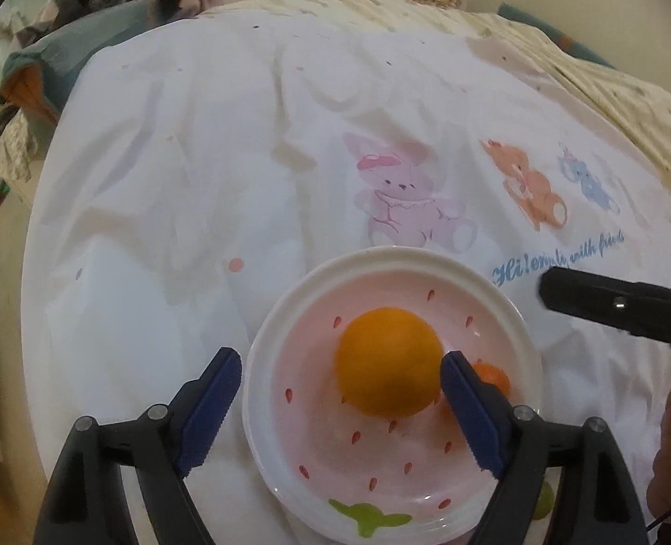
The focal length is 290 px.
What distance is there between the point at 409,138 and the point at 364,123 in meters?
0.053

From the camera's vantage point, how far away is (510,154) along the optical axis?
291mm

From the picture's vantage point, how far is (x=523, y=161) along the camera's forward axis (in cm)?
29.0

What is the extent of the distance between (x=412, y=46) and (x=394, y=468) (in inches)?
26.82

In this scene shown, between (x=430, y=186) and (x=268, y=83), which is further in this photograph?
(x=268, y=83)

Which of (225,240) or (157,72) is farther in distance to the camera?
(157,72)

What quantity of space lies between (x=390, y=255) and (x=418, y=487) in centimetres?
15.8

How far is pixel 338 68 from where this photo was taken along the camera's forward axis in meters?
0.346

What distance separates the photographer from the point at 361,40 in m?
0.445

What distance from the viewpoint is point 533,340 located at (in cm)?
18.4

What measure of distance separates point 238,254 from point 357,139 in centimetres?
17.3

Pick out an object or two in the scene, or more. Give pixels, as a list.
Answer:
- smaller mandarin (493, 378)

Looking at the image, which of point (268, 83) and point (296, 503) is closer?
point (296, 503)

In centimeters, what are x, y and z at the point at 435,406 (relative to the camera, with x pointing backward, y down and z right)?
(-17.0, 8.9, 6.6)

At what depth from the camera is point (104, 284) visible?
16.4 centimetres

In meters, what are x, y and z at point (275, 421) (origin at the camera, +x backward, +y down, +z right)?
(-0.143, 0.082, -0.034)

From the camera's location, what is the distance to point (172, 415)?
6.8 cm

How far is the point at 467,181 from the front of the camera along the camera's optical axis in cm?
25.9
